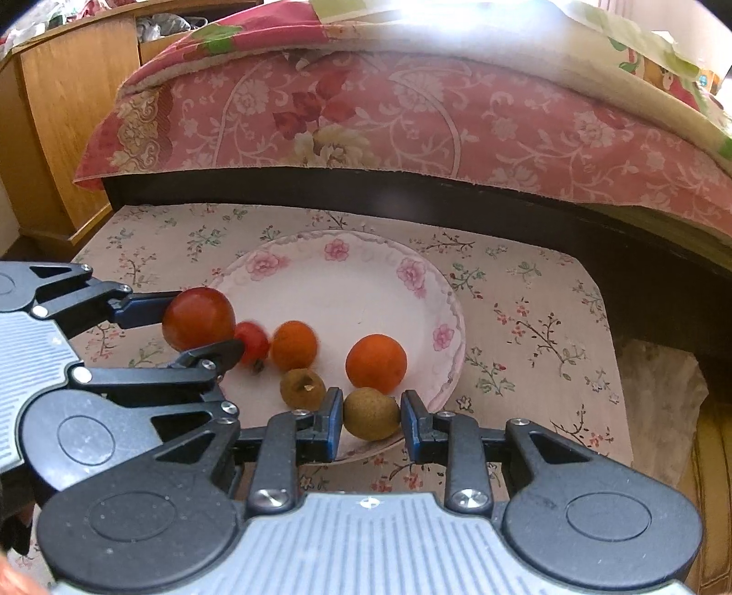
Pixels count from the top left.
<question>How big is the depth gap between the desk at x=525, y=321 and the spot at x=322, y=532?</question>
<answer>The desk at x=525, y=321 is 20.1 centimetres farther back.</answer>
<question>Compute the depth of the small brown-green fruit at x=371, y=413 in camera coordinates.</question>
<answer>Maybe 13.8 centimetres.</answer>
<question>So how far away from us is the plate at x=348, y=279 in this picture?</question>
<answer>It's 26.4 centimetres away.</answer>
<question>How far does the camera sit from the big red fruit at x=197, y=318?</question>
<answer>It's 16.5 centimetres away.</answer>
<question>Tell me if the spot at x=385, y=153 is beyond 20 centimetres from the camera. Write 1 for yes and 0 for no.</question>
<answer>1</answer>
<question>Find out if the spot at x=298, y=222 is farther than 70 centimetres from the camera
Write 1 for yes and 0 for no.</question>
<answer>0</answer>
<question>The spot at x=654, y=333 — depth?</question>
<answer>Estimated at 34.0 centimetres.</answer>
